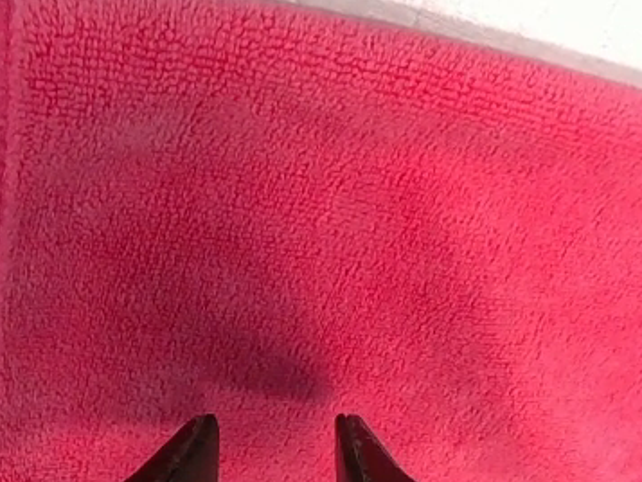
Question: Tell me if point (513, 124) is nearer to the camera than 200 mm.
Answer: Yes.

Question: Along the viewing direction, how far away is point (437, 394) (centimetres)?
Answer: That's 16.5 cm.

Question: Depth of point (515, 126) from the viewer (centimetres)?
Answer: 13.4 cm or so.

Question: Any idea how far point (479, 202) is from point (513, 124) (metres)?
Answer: It's about 0.017 m.

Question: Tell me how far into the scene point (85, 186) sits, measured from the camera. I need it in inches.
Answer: About 4.8 in.

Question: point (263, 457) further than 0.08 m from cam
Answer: Yes.

